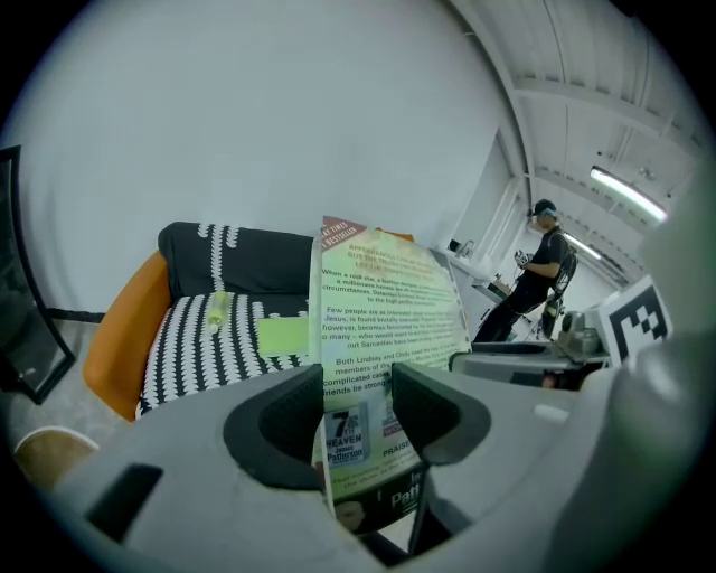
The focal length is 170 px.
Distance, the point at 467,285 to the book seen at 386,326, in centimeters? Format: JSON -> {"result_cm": 155.6}
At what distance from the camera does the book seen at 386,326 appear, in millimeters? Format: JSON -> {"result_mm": 128}
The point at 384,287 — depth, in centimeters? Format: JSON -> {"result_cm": 13.7}
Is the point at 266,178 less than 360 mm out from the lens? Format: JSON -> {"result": false}
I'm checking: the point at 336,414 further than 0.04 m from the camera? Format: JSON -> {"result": true}
